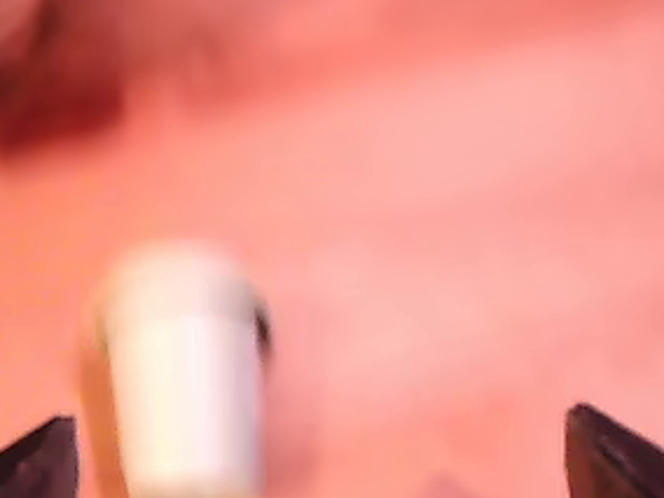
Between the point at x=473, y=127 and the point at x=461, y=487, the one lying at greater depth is the point at x=473, y=127.
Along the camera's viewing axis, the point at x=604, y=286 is 25.0 cm out.
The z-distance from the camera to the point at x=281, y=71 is 30.0 cm.
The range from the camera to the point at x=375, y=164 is 27.6 cm.
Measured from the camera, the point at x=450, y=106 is 29.0 cm away.
